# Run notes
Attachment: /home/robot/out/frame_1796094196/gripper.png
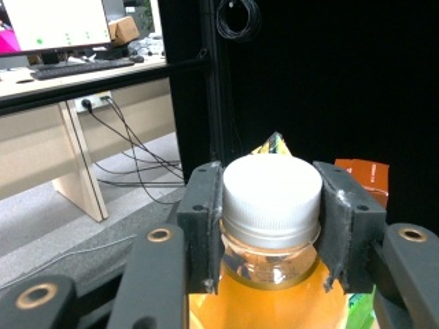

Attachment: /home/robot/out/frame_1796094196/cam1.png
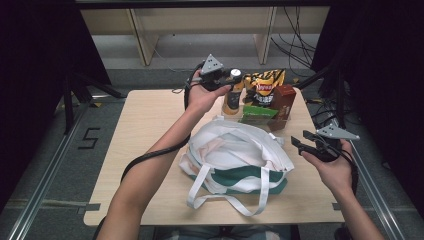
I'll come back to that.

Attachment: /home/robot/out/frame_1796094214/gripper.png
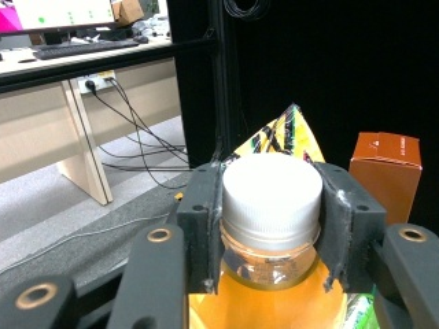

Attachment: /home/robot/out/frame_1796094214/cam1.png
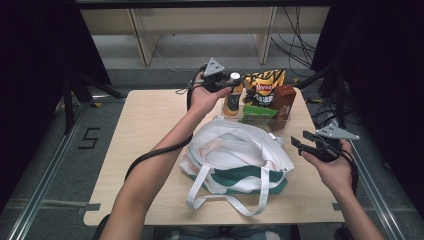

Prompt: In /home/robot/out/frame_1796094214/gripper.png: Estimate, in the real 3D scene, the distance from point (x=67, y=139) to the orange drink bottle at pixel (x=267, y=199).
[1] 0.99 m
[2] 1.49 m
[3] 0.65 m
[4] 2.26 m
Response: [2] 1.49 m

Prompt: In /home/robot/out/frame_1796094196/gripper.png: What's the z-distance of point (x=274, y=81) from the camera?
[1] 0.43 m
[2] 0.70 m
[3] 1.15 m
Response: [3] 1.15 m

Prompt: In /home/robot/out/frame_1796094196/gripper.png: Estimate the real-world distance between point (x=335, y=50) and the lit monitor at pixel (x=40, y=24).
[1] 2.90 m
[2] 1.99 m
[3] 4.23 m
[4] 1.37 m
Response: [4] 1.37 m

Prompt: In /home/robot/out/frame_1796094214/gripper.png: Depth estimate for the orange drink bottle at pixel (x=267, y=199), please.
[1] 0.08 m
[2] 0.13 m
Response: [1] 0.08 m

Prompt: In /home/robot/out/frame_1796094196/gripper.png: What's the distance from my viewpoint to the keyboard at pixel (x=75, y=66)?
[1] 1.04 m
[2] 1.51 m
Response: [2] 1.51 m

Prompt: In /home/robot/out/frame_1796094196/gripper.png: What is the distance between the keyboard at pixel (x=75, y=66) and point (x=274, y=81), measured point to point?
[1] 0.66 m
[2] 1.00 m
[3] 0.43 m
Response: [2] 1.00 m

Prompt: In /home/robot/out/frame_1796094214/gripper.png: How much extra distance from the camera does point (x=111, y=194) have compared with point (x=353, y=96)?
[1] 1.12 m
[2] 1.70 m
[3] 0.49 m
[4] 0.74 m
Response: [4] 0.74 m

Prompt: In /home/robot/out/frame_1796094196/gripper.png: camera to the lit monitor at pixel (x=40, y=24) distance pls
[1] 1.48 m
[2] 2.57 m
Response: [1] 1.48 m

